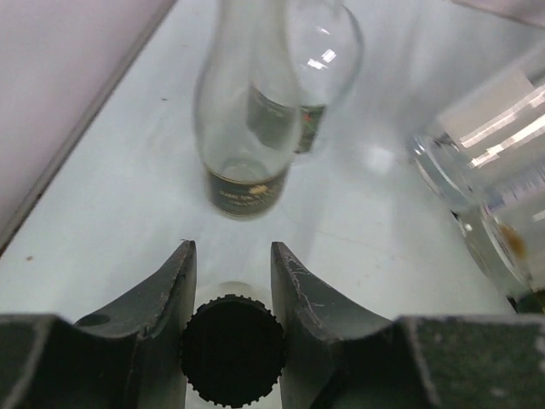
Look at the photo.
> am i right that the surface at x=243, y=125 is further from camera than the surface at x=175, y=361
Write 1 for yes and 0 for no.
1
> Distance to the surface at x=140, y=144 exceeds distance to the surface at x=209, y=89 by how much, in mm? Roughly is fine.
173
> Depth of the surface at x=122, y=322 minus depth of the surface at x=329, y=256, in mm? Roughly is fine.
-312
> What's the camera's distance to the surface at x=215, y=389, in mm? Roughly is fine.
95
